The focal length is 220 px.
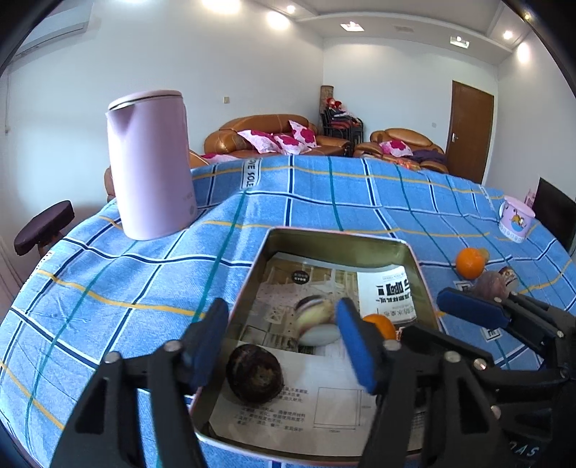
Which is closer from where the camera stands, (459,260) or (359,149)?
(459,260)

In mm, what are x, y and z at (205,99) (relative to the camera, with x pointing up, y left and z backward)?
(1648, 860, -1960)

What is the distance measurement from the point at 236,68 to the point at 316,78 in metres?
2.024

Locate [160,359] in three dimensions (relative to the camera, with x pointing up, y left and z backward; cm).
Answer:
(-4.3, 4.6, -6.6)

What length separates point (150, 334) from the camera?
0.519 feet

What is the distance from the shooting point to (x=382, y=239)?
20.7cm

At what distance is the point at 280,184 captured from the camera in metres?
0.372

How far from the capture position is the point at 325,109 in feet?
11.090

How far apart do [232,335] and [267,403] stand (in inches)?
2.18

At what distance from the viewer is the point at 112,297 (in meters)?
0.188

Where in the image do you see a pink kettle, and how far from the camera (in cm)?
[151, 166], 24.4 cm

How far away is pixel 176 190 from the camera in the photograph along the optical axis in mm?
288

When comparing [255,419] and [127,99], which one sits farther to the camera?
[127,99]

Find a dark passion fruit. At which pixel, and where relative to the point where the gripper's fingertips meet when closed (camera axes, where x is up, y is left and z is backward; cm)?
(254,373), offset (-4.3, 1.7, 1.2)

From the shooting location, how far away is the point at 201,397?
0.326 ft

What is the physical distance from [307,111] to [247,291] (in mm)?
4143

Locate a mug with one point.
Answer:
(515, 223)

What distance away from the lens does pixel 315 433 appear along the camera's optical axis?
0.339ft

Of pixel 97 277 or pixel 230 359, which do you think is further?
pixel 97 277

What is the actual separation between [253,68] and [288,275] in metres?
3.167

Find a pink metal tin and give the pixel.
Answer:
[419,266]
